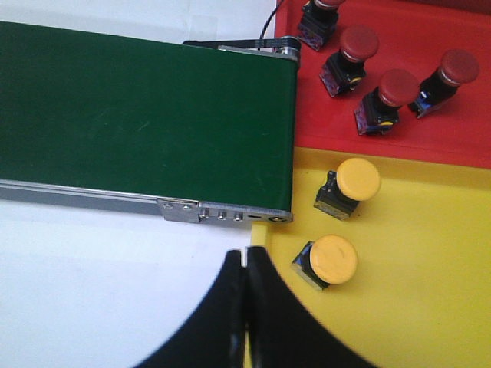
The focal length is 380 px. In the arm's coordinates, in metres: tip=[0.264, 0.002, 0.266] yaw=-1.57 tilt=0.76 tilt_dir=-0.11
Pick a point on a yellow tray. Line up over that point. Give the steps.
Yellow tray: pixel (430, 307)
Going straight down, the gripper lands at: (226, 315)
Error right in the picture ≈ 0.193 m
Error up in the picture ≈ 0.005 m
Picture right, in the arm's axes = (cos(yaw), sin(yaw)) = (cos(-1.57), sin(-1.57)) = (0.001, -1.000)
Picture up, in the arm's axes = (-sin(yaw), cos(yaw)) = (1.000, 0.001)
Move = error right × picture right + error up × picture up = 0.193 × (0.001, -1.000) + 0.005 × (1.000, 0.001) = (0.005, -0.193) m
New position = tip + move = (0.264, 0.002) + (0.005, -0.193) = (0.269, -0.191) m
Length of the move = √(0.005² + (-0.193)²) = 0.193 m
Already lined up (within 0.02 m)? 0.193 ≥ 0.02, so no
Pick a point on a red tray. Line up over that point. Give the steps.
Red tray: pixel (415, 46)
Going straight down, the gripper lands at: (226, 315)
Error right in the picture ≈ 0.231 m
Error up in the picture ≈ 0.306 m
Picture right, in the arm's axes = (cos(yaw), sin(yaw)) = (cos(-1.57), sin(-1.57)) = (0.001, -1.000)
Picture up, in the arm's axes = (-sin(yaw), cos(yaw)) = (1.000, 0.001)
Move = error right × picture right + error up × picture up = 0.231 × (0.001, -1.000) + 0.306 × (1.000, 0.001) = (0.306, -0.231) m
New position = tip + move = (0.264, 0.002) + (0.306, -0.231) = (0.570, -0.229) m
Length of the move = √(0.306² + (-0.231)²) = 0.383 m
Already lined up (within 0.02 m)? 0.383 ≥ 0.02, so no
